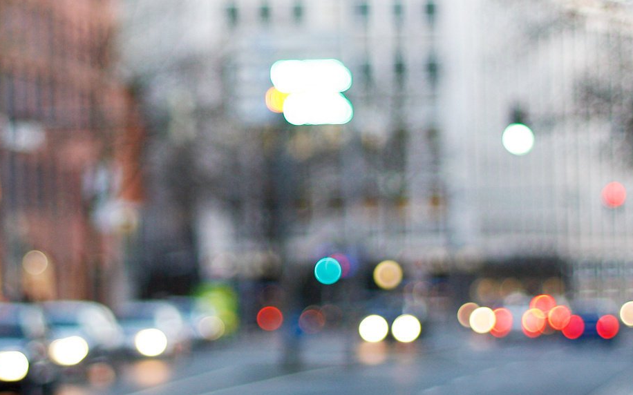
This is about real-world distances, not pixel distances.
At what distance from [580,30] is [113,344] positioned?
2174cm

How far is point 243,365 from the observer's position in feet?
158

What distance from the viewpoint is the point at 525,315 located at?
66.4 meters

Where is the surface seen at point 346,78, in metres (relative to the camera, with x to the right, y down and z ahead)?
(0.52, -2.08, 32.98)

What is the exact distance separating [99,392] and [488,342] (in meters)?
41.2

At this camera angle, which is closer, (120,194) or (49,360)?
(49,360)

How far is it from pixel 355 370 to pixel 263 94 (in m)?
15.0

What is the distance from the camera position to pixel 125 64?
227ft

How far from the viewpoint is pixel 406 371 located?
151 ft

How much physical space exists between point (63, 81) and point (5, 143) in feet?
36.6

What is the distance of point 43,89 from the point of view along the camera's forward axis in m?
77.4

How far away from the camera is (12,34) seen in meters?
42.4

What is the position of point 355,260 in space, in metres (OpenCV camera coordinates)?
(1.17, 1.91, 56.68)

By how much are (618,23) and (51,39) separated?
172 ft

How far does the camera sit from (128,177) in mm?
78129

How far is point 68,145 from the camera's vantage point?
258 feet

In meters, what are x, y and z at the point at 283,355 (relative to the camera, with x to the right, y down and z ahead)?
(-0.91, 4.40, 52.26)

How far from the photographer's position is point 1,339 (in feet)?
93.1

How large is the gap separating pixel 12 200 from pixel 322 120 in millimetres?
42005
